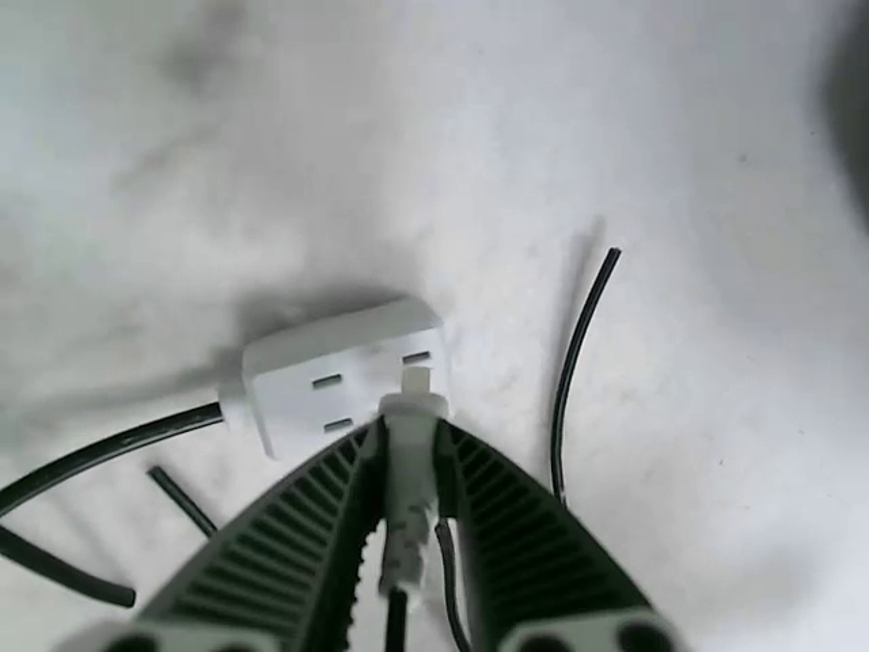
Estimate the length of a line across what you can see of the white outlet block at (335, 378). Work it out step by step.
Real size: about 6.3 cm
Opposite edges: (227, 423), (441, 334)
Size in the image = sqrt((441 - 227)^2 + (423 - 334)^2) = 232 px
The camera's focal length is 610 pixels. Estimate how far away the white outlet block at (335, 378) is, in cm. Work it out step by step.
Distance = focal length * real size / size in the image = 610 * 6.3 / 232 = 16.6 cm
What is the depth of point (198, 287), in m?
0.153
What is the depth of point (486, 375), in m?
0.184
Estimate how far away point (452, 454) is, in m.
0.117
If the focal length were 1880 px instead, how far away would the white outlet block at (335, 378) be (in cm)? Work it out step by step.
Distance = focal length * real size / size in the image = 1880 * 6.3 / 232 = 51.1 cm
